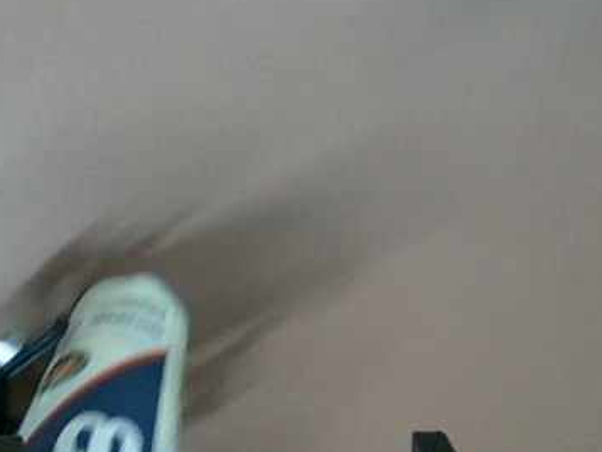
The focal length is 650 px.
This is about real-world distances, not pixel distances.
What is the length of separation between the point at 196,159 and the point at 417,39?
152 millimetres

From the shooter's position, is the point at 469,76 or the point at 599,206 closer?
the point at 469,76

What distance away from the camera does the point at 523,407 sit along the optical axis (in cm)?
48.8

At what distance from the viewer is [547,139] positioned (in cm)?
42.2

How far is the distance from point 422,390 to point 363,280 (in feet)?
0.322

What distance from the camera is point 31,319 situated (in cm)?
42.3

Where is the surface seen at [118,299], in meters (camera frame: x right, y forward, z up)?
(-0.105, 0.371, -0.042)

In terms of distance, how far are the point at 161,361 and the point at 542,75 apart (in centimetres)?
28.4

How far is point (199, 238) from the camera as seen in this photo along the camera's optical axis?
418mm

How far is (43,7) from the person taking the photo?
36.1 centimetres

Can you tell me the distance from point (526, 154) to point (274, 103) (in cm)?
16.6

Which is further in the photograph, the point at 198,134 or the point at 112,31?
the point at 198,134

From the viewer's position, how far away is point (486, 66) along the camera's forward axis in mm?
402

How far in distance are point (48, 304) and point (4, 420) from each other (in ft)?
0.272

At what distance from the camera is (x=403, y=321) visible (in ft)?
1.489

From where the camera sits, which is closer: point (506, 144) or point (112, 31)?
point (112, 31)

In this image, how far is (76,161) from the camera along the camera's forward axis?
0.392 metres

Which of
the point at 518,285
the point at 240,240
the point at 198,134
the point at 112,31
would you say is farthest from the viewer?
the point at 518,285

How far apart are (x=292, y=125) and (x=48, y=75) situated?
149 millimetres

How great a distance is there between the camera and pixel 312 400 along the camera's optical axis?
0.467 m

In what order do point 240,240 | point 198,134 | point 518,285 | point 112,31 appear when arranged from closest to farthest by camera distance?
point 112,31 → point 198,134 → point 240,240 → point 518,285

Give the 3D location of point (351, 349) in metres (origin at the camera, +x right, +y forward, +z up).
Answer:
(0.034, 0.457, -0.085)

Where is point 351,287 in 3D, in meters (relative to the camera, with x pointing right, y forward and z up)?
(0.033, 0.441, -0.041)
